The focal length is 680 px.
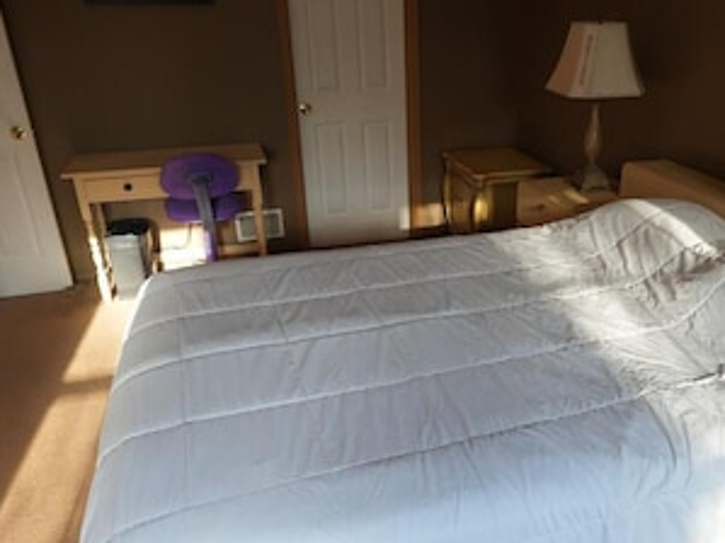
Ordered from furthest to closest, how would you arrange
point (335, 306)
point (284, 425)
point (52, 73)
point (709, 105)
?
1. point (52, 73)
2. point (709, 105)
3. point (335, 306)
4. point (284, 425)

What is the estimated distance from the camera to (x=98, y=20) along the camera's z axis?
3.68 m

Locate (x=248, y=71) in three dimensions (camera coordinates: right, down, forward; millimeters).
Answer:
(-582, -1074, 3904)

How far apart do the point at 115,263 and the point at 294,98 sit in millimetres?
1308

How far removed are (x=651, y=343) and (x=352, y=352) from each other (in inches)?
31.2

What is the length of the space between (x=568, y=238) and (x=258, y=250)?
6.72ft

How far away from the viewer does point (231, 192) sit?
12.0ft

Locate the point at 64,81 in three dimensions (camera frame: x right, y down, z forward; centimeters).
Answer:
(-145, -94, 373)

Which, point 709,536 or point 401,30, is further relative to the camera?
point 401,30

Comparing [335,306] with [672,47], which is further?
[672,47]

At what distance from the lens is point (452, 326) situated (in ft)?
6.19

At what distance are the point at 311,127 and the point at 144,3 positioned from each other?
101cm

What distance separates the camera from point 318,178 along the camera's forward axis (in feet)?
13.8

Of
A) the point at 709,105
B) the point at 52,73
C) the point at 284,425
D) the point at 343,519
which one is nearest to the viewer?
the point at 343,519

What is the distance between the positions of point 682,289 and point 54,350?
107 inches

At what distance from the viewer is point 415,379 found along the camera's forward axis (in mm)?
1648

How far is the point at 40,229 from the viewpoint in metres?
3.85

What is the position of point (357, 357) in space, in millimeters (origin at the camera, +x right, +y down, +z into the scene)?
(-2, 224, 1757)

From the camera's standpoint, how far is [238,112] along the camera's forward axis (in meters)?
3.97

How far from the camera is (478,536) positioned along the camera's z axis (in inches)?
48.0

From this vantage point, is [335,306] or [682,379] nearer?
[682,379]

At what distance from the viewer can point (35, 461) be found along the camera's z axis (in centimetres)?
252

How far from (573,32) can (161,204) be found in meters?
2.40
